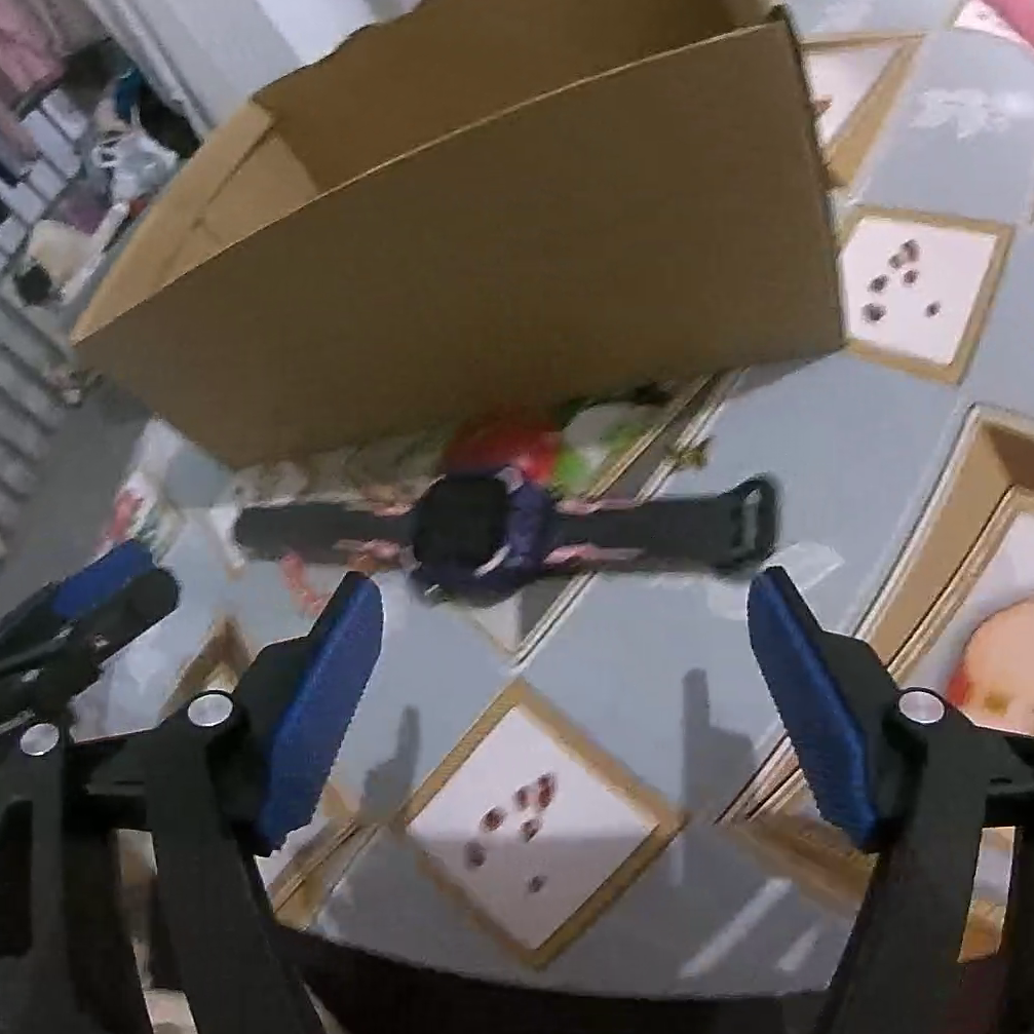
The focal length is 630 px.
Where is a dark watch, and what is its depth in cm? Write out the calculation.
Pixel: (481, 535)
Edge pixels: (501, 468), (514, 591)
Apparent span = √((514 - 501)² + (591 - 468)²) = 124 px
Actual span ≈ 4.0 cm
Distance from the camera = focal length · actual span / apparent span = 630 · 4.0 / 124 = 20.3 cm
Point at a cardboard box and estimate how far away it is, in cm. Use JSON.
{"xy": [554, 183], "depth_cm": 15.5}
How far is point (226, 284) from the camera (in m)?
0.19
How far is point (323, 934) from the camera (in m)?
0.15
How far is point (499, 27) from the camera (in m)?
0.30
